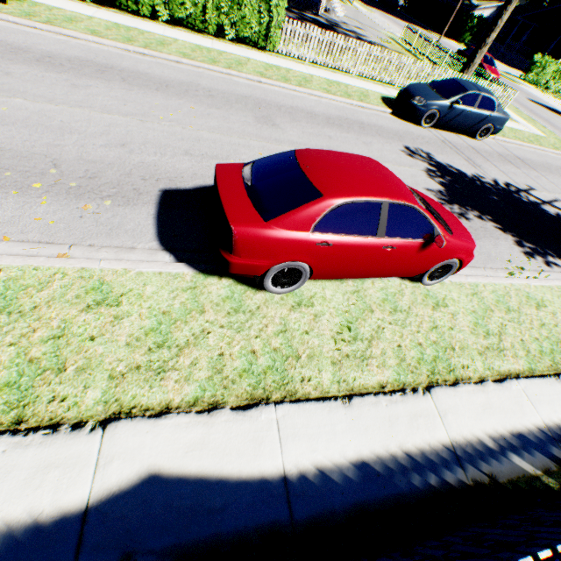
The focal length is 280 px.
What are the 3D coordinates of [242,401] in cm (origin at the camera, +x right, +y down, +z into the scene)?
(-44, 140, 323)

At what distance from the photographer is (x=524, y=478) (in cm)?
353

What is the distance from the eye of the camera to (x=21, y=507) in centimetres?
231

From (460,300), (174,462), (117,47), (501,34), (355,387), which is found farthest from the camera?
(501,34)

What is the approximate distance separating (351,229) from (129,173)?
14.1ft

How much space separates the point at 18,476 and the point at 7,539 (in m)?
0.42

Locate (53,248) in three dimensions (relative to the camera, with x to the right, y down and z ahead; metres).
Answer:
(-3.20, -0.45, 3.95)

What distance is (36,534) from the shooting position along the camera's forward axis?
2.24 m

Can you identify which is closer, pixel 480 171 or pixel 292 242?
pixel 292 242

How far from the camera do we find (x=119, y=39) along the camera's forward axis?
8914mm

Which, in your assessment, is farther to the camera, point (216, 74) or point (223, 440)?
point (216, 74)

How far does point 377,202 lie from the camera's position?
148 inches

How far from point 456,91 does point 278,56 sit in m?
7.55

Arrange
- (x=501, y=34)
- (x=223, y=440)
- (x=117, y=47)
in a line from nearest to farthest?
1. (x=223, y=440)
2. (x=117, y=47)
3. (x=501, y=34)

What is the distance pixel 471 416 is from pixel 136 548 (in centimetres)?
414

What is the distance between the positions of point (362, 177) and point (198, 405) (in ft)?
11.8

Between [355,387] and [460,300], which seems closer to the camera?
[355,387]

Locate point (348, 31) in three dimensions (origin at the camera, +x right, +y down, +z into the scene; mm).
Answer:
(5374, -19726, 22188)

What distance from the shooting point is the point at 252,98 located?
903 cm

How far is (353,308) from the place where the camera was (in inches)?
178

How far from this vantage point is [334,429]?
331cm

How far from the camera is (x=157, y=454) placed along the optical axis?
2744 mm

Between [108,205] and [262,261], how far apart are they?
301 cm
